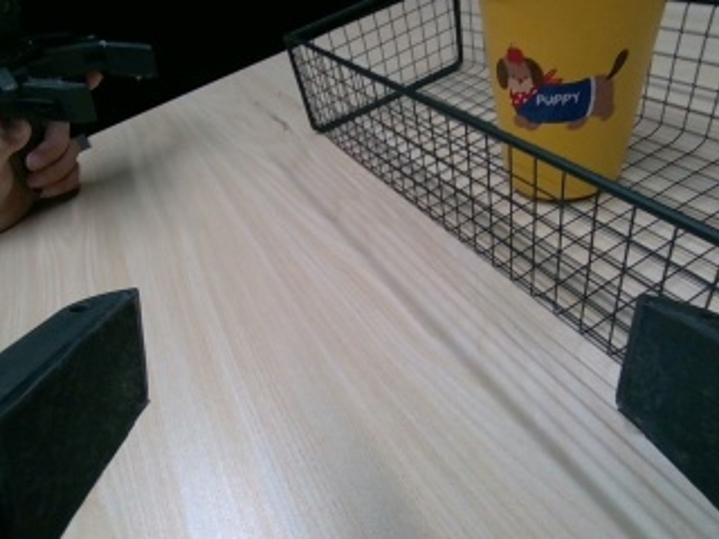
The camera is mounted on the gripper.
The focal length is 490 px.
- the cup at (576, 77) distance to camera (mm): 210
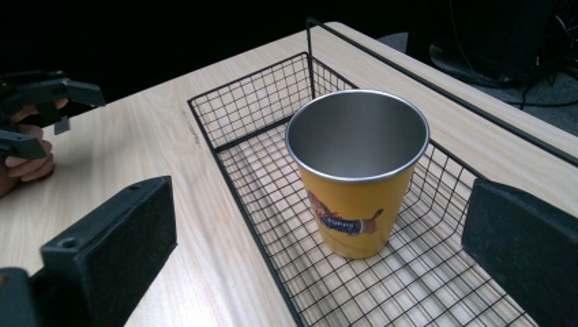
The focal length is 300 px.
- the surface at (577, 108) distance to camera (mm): 1173
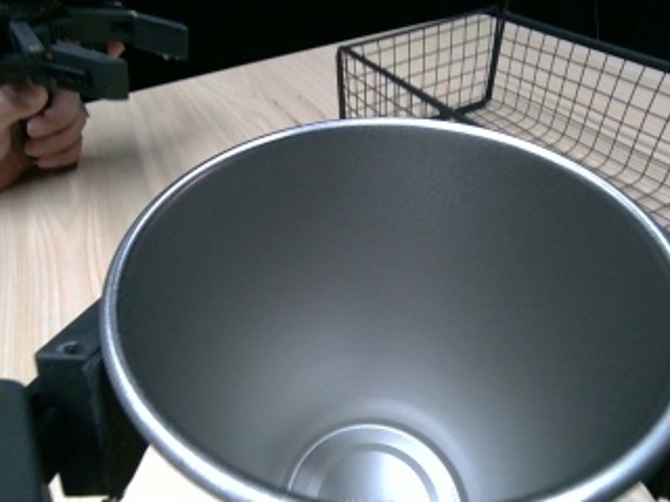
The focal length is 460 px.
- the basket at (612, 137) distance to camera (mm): 348
